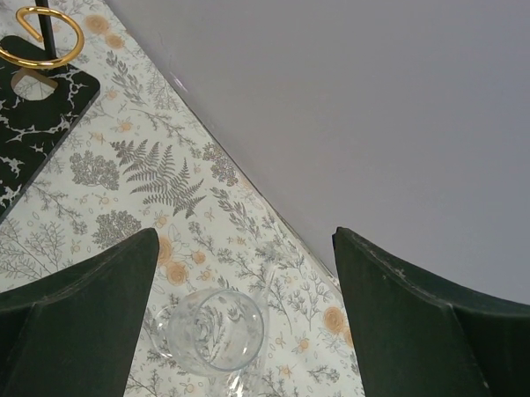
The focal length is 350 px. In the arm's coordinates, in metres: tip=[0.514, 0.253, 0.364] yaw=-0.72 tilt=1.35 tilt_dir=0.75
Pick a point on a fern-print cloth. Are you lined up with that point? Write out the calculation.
Fern-print cloth: pixel (139, 165)
Going straight down, the gripper lands at: (140, 316)
Error right in the image ≈ -0.030 m
Error up in the image ≈ 0.207 m
Image right, in the arm's axes = (cos(yaw), sin(yaw)) = (cos(-0.72), sin(-0.72)) = (0.752, -0.659)
Image up, in the arm's axes = (-sin(yaw), cos(yaw)) = (0.659, 0.752)
Move = error right · image right + error up · image up = -0.030 · (0.752, -0.659) + 0.207 · (0.659, 0.752) = (0.114, 0.175) m
Goal = tip + move = (0.514, 0.253) + (0.114, 0.175) = (0.628, 0.428) m
Length of the move = √(0.114² + 0.175²) = 0.209 m
Lined up (within 0.02 m)? 0.209 ≥ 0.02, so no
